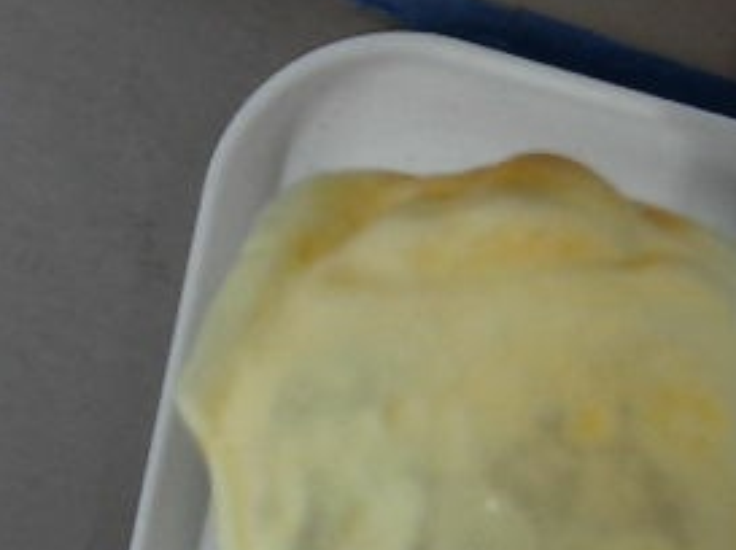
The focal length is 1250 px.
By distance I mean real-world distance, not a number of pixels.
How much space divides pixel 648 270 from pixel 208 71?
0.396ft

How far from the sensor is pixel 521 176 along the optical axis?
124mm

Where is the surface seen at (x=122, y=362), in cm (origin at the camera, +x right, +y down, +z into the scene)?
(-4.6, 1.6, 23.6)

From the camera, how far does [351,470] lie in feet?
0.377

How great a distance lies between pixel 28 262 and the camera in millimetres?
233

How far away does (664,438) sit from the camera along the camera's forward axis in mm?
110

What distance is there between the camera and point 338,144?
0.216 meters

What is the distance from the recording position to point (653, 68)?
20.6 cm

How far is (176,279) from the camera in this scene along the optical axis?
0.754ft

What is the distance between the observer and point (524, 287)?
0.376 feet

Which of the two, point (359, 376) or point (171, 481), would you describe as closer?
point (359, 376)

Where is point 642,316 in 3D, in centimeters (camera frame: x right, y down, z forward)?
(2.5, 0.4, 11.3)

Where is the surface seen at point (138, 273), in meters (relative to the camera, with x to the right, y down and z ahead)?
(-0.042, 0.000, 0.231)

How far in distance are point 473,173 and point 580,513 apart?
0.037m

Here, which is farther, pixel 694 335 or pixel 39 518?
pixel 39 518

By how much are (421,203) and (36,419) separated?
0.462 ft

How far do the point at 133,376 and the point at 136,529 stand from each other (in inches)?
1.26

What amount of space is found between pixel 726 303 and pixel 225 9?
12.3cm

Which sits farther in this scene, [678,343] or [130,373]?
[130,373]

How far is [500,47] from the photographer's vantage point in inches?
8.25
